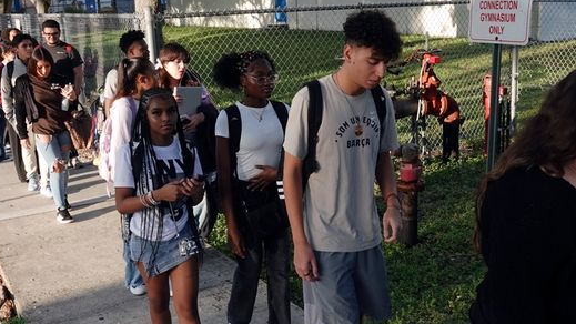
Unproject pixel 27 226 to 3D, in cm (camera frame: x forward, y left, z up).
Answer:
(679, 236, -59)

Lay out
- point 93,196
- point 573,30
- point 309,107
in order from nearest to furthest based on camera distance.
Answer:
1. point 309,107
2. point 93,196
3. point 573,30

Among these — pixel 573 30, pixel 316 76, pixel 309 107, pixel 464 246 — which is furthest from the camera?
pixel 573 30

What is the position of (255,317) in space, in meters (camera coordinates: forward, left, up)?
(4.67, 0.20, -0.98)

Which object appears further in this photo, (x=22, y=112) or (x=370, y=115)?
(x=22, y=112)

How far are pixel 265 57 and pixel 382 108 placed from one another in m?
0.96

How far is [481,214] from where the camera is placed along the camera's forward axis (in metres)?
2.26

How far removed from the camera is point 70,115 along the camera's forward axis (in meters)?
6.90

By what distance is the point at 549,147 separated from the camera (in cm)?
207

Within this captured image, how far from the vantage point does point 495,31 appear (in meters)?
5.97

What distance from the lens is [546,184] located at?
203cm

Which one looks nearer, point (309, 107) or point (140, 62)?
point (309, 107)

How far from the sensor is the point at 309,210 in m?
3.09

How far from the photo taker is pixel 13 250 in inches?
243

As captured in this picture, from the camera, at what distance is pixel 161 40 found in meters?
6.21

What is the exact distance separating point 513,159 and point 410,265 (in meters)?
3.50

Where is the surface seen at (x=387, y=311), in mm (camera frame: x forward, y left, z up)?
(3220, -431, -645)

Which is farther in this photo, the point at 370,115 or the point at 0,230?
the point at 0,230

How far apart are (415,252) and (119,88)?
2.67 m

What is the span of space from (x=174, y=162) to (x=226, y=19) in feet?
95.2

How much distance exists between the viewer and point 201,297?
5029mm

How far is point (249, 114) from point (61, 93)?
3.49 meters

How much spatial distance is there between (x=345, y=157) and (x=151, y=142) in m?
1.03
